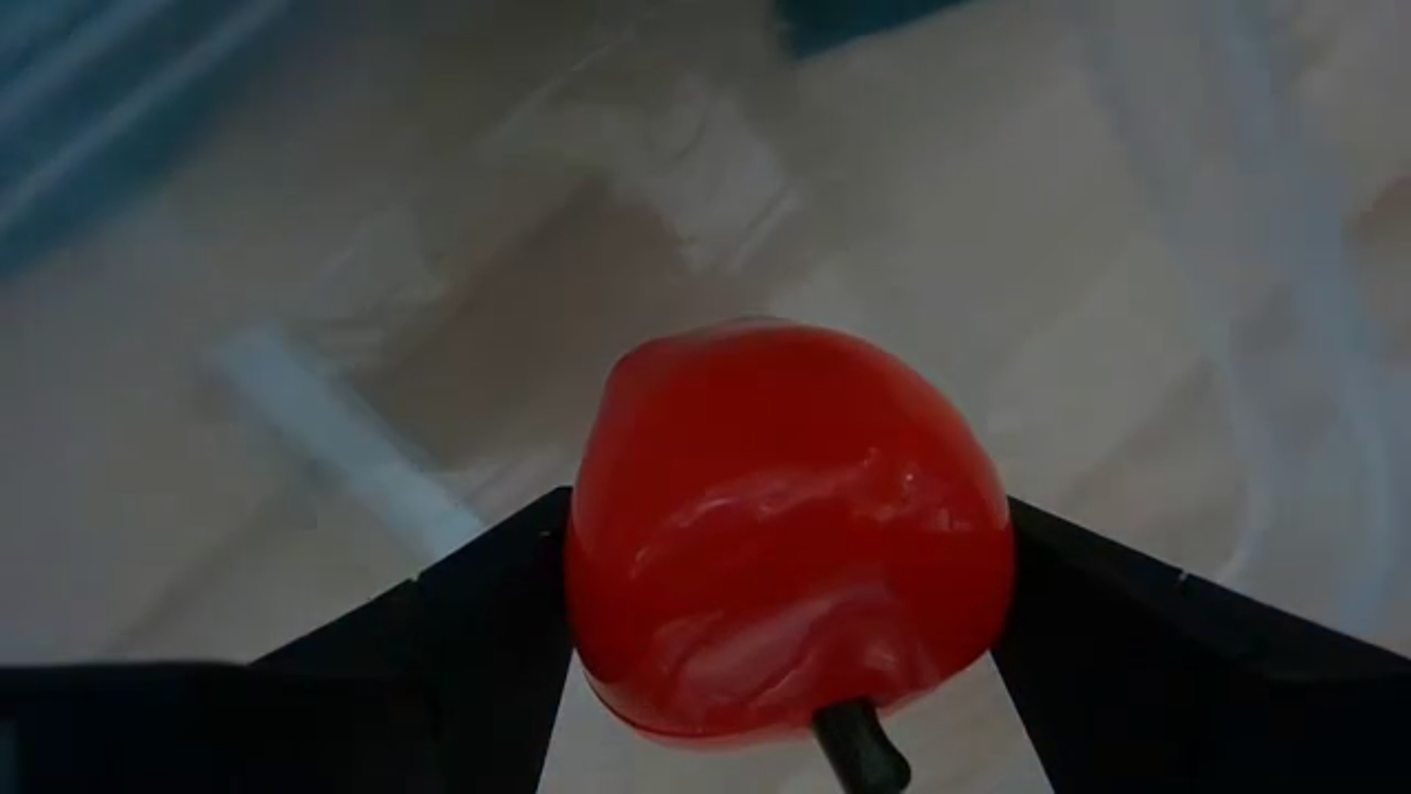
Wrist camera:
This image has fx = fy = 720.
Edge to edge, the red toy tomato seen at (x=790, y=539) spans 5.3 cm.
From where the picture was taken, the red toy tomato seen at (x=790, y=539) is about 7.6 cm away.
